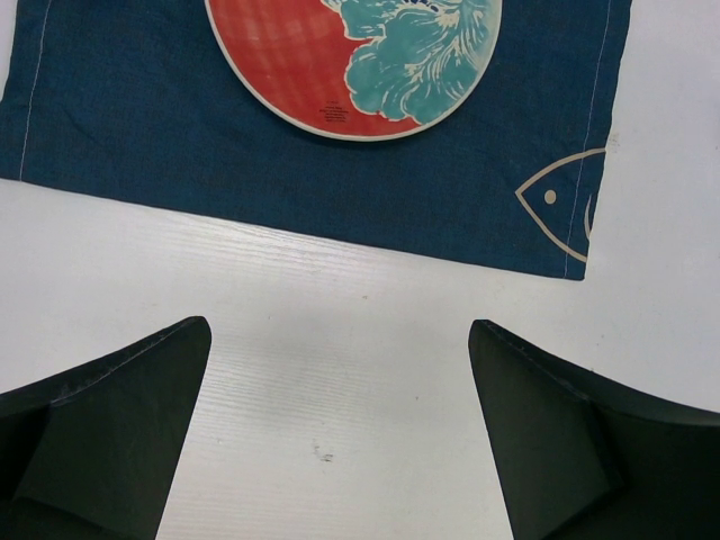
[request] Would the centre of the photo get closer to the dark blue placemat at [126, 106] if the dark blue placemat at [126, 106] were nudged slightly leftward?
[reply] no
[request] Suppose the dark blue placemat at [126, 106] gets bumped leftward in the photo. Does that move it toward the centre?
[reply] no
